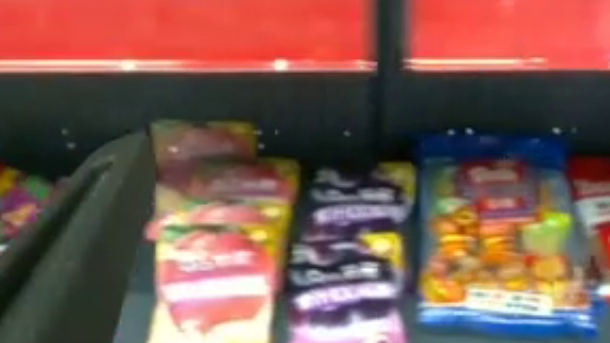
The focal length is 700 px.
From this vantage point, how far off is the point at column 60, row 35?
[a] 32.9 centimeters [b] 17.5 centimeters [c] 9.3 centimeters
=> [a] 32.9 centimeters
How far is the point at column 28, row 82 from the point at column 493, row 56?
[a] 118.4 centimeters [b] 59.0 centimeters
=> [b] 59.0 centimeters
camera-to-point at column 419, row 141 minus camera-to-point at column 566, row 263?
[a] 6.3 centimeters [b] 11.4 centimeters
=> [b] 11.4 centimeters
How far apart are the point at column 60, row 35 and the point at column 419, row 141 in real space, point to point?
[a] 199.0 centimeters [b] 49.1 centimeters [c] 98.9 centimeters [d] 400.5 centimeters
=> [b] 49.1 centimeters
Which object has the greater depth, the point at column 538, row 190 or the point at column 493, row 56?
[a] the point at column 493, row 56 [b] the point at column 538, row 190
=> [b] the point at column 538, row 190
